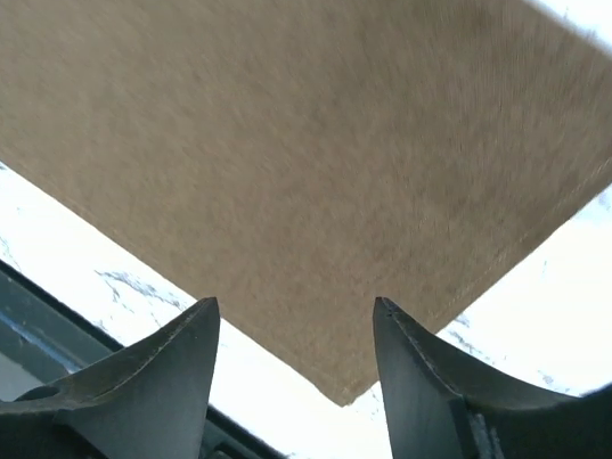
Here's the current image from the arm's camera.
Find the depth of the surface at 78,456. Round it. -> 0.06 m
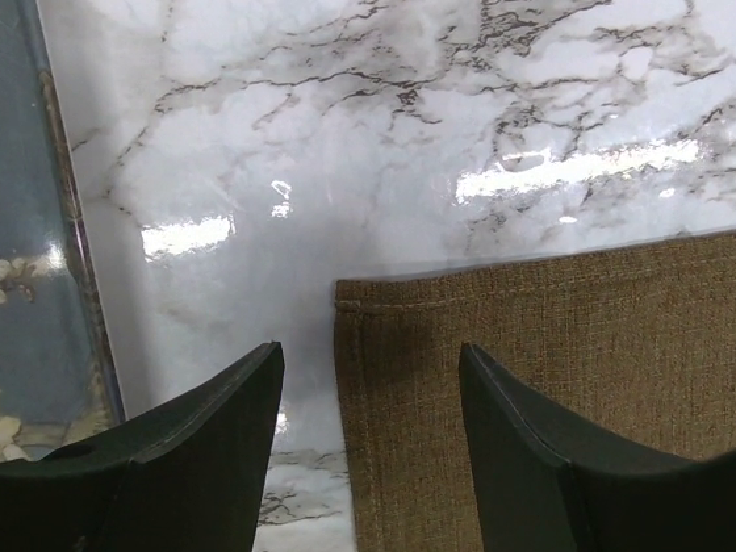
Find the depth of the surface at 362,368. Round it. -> 0.17 m
